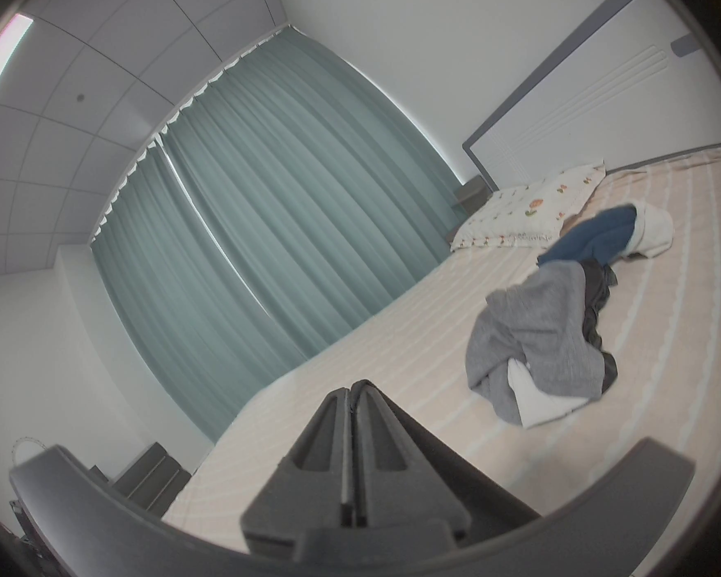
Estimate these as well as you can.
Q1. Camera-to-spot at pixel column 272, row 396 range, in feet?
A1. 3.3 feet.

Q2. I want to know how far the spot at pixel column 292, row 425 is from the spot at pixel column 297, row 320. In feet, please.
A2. 3.1 feet.

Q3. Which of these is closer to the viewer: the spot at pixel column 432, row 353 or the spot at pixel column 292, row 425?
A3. The spot at pixel column 432, row 353.

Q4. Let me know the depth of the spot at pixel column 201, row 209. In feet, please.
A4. 4.4 feet.

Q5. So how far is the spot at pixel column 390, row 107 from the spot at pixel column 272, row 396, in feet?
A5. 6.7 feet.

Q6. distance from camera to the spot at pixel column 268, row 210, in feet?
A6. 4.5 feet.

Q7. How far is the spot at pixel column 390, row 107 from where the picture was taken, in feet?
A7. 4.1 feet.

